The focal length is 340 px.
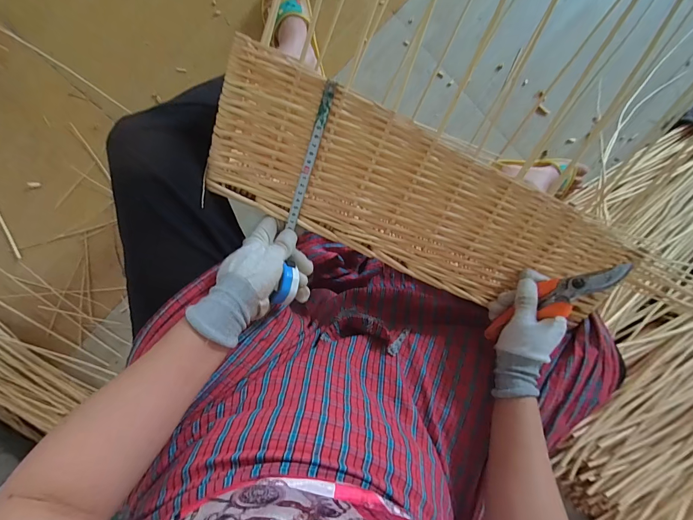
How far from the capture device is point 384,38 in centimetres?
74.2

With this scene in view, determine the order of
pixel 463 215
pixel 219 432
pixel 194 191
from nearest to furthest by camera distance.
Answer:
1. pixel 219 432
2. pixel 194 191
3. pixel 463 215

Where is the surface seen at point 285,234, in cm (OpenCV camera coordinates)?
(-7.8, -3.2, 43.2)

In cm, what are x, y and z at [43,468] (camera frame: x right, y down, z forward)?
(-23.7, 16.4, 26.5)

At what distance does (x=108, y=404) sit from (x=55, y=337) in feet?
1.837

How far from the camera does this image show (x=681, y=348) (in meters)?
0.695

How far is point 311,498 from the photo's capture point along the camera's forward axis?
0.776 feet

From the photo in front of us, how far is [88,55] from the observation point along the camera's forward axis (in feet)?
2.214

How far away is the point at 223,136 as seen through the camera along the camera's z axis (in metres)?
0.390

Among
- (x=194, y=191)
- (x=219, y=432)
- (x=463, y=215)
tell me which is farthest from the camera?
(x=463, y=215)

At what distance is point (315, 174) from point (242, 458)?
314mm

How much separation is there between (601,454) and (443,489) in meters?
0.504

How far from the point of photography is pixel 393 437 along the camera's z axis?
0.374 m

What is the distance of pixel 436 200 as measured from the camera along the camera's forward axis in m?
0.426

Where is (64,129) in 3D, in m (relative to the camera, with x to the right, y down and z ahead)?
(-0.573, -0.265, 0.684)

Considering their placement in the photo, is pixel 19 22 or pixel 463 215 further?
pixel 19 22

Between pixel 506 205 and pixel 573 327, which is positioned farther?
pixel 573 327

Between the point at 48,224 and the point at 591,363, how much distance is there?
995 mm

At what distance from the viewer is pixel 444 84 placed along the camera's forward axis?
2.489ft

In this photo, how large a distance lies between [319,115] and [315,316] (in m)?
0.286

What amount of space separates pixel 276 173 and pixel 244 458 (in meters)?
0.311

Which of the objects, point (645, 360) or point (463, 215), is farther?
point (645, 360)

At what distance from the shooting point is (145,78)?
0.687 metres
